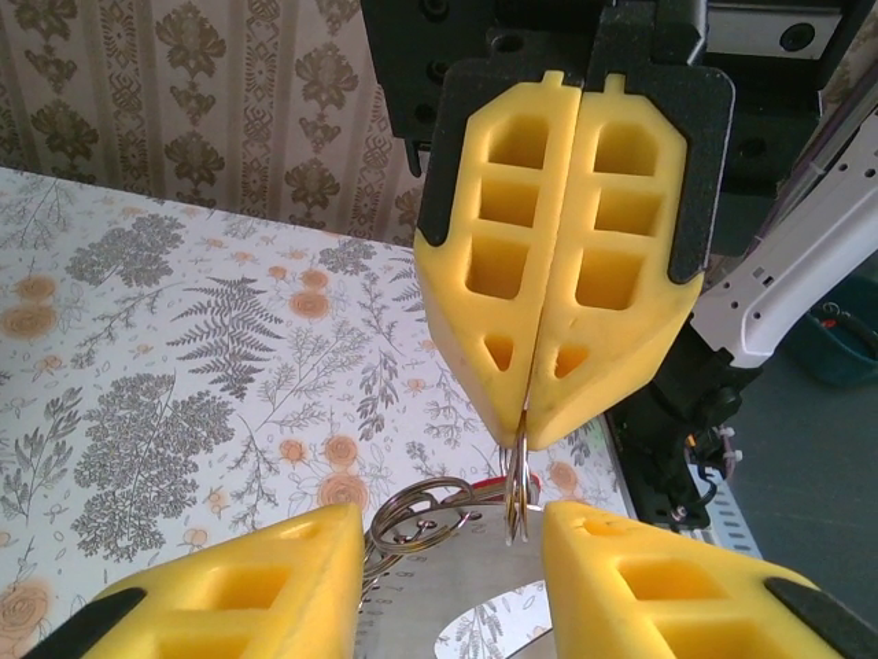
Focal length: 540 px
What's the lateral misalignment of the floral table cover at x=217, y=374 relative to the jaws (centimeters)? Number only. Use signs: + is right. -20.0
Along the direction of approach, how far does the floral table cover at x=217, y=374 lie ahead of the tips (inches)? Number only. 13.0
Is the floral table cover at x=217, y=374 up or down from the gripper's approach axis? down
